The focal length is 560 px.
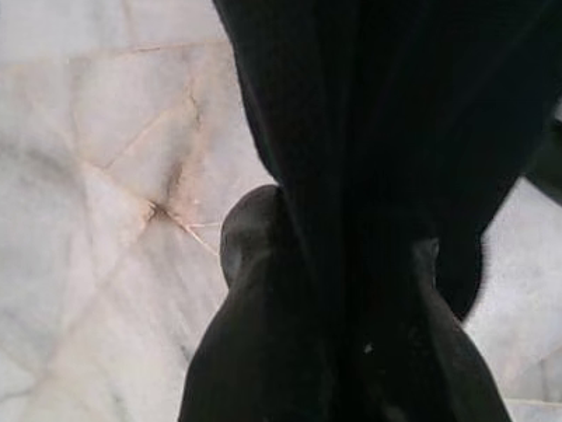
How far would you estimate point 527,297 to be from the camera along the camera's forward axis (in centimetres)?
65.0

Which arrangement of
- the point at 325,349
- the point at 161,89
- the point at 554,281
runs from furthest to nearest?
the point at 161,89 → the point at 554,281 → the point at 325,349

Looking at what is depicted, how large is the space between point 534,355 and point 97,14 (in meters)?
0.692

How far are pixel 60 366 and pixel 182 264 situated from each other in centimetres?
29.9

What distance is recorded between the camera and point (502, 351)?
674 millimetres

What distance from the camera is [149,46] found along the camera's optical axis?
2.338 ft

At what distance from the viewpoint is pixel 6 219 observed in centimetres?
85.3

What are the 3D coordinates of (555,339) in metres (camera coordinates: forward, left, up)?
(0.651, -0.319, -0.150)

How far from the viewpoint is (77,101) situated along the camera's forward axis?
0.764m

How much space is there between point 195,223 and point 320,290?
27.45 inches

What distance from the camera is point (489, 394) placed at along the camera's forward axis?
6.2 cm

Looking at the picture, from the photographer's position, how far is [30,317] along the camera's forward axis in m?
0.885

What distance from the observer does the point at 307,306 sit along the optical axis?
0.208 feet

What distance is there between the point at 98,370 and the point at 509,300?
0.607 meters

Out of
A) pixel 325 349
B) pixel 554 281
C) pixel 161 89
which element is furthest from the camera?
pixel 161 89

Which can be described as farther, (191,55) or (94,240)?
(94,240)

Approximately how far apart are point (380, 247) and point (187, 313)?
0.747 metres

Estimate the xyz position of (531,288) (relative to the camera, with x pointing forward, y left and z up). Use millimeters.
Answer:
(645, -288, -89)

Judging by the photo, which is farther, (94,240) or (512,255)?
(94,240)

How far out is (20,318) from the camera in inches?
35.14

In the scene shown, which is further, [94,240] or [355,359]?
[94,240]

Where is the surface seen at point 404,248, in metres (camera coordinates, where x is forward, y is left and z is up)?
(0.074, -0.016, -0.005)

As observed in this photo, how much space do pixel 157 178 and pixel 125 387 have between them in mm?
339
